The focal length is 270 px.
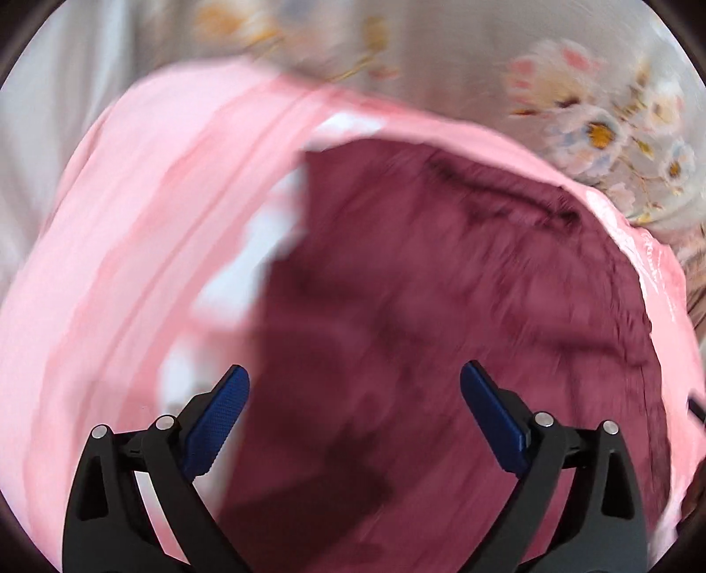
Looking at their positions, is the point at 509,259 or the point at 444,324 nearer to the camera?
the point at 444,324

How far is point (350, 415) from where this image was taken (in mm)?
142

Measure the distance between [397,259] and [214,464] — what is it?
19.9 centimetres

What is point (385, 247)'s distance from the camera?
223mm

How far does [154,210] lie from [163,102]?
20.2 cm

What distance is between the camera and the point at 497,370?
166 mm

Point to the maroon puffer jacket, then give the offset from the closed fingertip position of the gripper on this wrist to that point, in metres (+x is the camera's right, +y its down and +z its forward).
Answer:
[441, 287], offset (0.071, -0.034, 0.077)

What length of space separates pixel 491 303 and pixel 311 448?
17.5 cm

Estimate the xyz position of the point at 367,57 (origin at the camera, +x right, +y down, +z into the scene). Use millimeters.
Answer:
(25, -376, 328)

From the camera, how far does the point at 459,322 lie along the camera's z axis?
0.621 feet

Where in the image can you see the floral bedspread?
(596, 124)

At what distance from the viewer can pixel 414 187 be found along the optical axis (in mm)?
274

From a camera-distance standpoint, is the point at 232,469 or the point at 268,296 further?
the point at 268,296

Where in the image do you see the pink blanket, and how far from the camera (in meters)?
(133, 243), 0.201 meters

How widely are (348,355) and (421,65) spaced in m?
0.446

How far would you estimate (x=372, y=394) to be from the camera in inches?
5.98

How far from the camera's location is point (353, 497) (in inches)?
4.43

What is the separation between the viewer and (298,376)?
6.06 inches

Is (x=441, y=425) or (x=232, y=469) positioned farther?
(x=441, y=425)

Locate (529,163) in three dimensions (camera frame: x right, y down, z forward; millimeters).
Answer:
(327, -228, 386)
